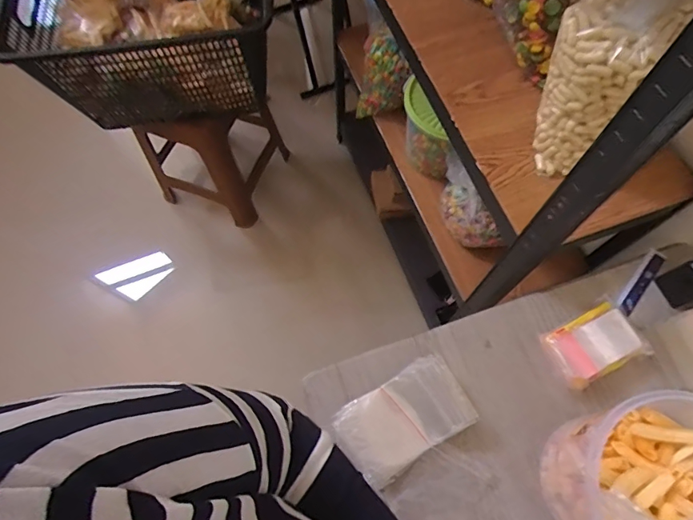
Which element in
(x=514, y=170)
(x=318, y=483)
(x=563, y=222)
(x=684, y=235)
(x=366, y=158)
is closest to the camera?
(x=318, y=483)

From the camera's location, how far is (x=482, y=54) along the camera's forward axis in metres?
0.798

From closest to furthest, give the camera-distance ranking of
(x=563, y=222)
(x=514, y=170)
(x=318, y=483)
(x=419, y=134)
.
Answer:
1. (x=318, y=483)
2. (x=563, y=222)
3. (x=514, y=170)
4. (x=419, y=134)

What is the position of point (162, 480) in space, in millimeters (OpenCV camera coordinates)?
(-93, 111, 226)

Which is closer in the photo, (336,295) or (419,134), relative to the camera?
(419,134)

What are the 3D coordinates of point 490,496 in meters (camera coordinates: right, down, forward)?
(0.200, 0.328, 0.623)

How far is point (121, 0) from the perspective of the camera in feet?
4.215

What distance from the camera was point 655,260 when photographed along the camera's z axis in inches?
29.64

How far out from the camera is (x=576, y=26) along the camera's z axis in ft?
1.835

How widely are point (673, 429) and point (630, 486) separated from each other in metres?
0.097

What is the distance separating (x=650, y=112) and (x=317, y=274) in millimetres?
1762

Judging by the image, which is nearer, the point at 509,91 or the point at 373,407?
the point at 373,407

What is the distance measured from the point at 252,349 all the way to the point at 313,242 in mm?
773

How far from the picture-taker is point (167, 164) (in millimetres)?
1634

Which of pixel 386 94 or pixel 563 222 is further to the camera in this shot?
pixel 386 94

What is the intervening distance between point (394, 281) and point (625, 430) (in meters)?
1.595

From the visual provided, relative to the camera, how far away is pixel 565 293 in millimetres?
727

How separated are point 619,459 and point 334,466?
14.35 inches

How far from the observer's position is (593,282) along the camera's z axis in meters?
0.730

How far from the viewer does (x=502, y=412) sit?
0.671m

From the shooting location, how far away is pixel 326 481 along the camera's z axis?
0.359m

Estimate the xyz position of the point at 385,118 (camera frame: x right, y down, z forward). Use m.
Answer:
(0.102, -0.372, 1.183)

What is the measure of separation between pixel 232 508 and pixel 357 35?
1.335 meters
